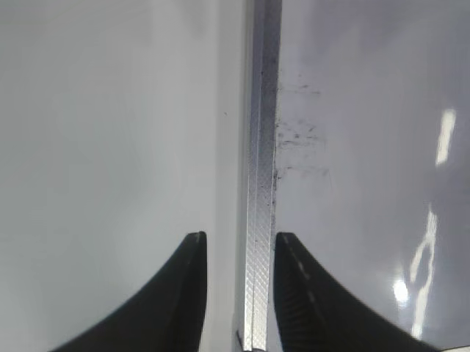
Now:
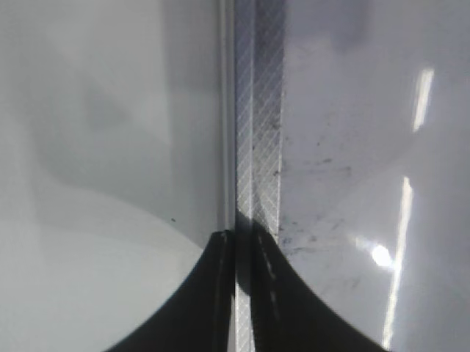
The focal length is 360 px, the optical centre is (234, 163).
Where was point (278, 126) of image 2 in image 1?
[276, 62]
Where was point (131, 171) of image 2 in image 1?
[192, 86]
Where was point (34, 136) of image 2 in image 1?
[144, 59]
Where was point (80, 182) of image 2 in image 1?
[164, 89]
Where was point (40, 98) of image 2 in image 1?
[150, 38]
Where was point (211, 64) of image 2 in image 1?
[241, 25]
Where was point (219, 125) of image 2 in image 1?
[244, 62]
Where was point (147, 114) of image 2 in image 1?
[204, 52]
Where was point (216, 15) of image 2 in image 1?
out of view
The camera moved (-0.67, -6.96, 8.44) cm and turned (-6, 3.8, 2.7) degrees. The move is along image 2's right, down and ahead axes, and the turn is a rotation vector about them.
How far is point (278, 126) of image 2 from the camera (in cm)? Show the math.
Match in image 1: (276, 62)
Lens distortion: small
Corrected for the turn = (276, 62) rotated by (6, -3.8, -2.7) degrees = (247, 19)
Shift in y = 19 − 126 = -107 px
Pixels from centre = 19 − 163 = -144 px
Depth = (focal length × move down − pixels from centre × move ahead) / shift = (360 × (-6.96) − (-144) × 8.44) / (-107) = (-2505.6 − (-1215.36)) / (-107) = -1290.24 / (-107) = 12.1 cm
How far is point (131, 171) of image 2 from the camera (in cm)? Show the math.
Match in image 1: (192, 86)
Lens distortion: small
Corrected for the turn = (192, 86) rotated by (6, -3.8, -2.7) degrees = (161, 47)
Shift in y = 47 − 171 = -124 px
Pixels from centre = 47 − 163 = -116 px
Depth = (focal length × move down − pixels from centre × move ahead) / shift = (360 × (-6.96) − (-116) × 8.44) / (-124) = (-2505.6 − (-979.04)) / (-124) = -1526.56 / (-124) = 12.3 cm
